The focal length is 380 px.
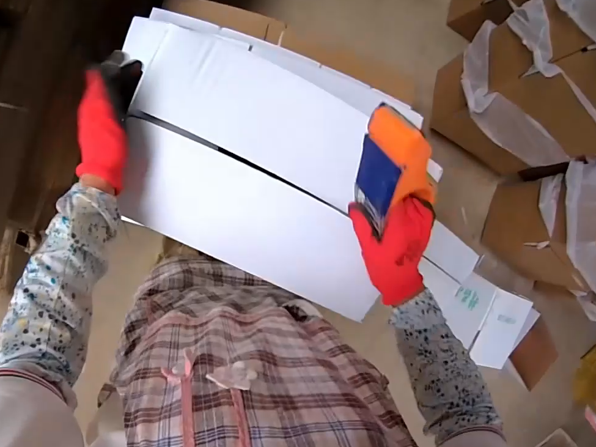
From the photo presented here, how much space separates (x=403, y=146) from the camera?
0.351 meters

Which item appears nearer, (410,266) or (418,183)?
(418,183)

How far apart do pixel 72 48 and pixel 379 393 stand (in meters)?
0.939

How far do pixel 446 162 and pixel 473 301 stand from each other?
55.1 cm

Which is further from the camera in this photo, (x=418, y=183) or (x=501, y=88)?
(x=501, y=88)

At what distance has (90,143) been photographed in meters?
0.350

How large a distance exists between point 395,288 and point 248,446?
29.0 centimetres

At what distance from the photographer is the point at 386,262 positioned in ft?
1.432

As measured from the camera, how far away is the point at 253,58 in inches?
17.03

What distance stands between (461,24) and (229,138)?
1263 millimetres

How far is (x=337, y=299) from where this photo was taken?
50.1 cm

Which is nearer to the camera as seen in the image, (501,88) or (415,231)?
(415,231)

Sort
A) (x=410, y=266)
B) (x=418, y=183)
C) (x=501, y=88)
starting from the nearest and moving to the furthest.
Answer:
1. (x=418, y=183)
2. (x=410, y=266)
3. (x=501, y=88)

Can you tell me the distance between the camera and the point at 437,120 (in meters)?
1.346

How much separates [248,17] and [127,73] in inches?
21.62

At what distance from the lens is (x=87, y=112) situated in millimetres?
343

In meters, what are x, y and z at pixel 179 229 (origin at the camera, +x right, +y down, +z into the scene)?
(-0.148, 0.007, 0.458)

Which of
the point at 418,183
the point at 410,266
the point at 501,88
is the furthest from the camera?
the point at 501,88

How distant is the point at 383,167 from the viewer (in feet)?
1.245

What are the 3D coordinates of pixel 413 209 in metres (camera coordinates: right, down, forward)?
(0.136, -0.018, 0.427)

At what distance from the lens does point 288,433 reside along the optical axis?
229mm

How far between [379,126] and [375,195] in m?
0.075

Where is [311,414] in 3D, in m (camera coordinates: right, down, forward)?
(0.015, 0.137, 0.252)
